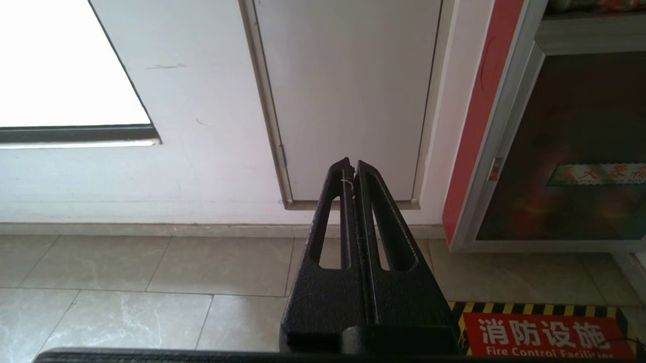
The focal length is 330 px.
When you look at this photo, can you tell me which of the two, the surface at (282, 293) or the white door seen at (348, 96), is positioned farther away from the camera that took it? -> the surface at (282, 293)
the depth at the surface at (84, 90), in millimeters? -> around 1177 millimeters
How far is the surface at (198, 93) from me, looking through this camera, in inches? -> around 41.9 inches
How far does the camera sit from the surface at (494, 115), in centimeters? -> around 83.8 centimeters
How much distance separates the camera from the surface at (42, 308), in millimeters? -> around 1370 millimeters
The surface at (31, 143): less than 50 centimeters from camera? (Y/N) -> N
